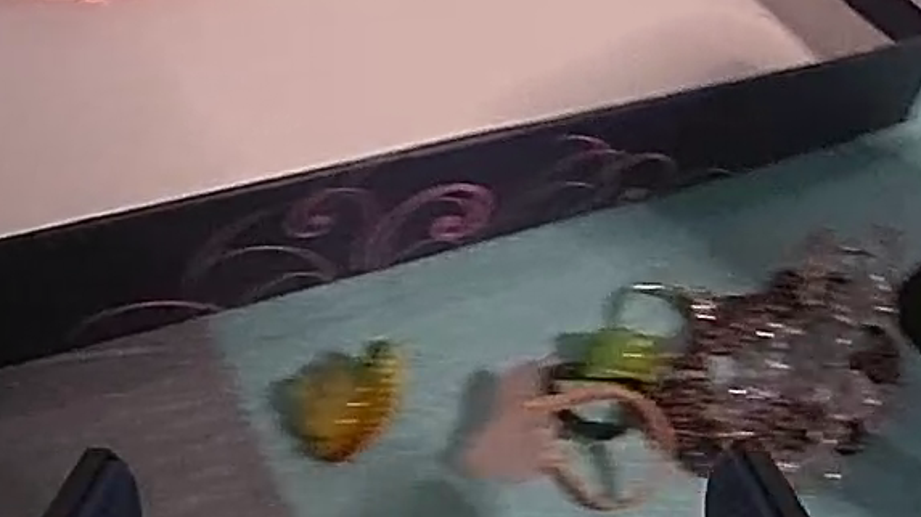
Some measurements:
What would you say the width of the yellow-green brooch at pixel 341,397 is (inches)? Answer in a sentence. The yellow-green brooch at pixel 341,397 is roughly 0.9 inches across.
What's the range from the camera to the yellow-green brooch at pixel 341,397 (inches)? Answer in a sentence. The estimated depth of the yellow-green brooch at pixel 341,397 from the camera is 6.4 inches.
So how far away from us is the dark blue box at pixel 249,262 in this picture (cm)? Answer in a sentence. From where the picture was taken, the dark blue box at pixel 249,262 is about 17.5 centimetres away.
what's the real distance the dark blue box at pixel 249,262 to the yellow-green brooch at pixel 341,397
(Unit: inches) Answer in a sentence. The dark blue box at pixel 249,262 and the yellow-green brooch at pixel 341,397 are 1.2 inches apart.
